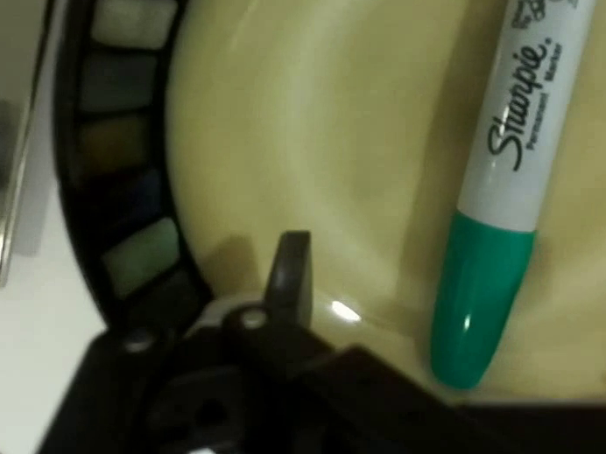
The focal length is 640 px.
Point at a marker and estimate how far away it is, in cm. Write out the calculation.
Location: (521, 132)
Endpoints: (478, 119), (559, 139)
Apparent span = √((559 − 478)² + (139 − 119)²) = 83 px
True span ≈ 2.1 cm
Depth = focal length × true span ÷ apparent span = 640 × 2.1 ÷ 83 = 16.2 cm
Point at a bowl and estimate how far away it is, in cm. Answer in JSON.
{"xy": [117, 80], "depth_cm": 13.3}
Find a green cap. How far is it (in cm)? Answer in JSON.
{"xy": [482, 298], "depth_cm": 17.8}
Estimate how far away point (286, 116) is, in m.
0.170
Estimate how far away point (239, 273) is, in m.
0.169
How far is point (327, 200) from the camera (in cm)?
18.0
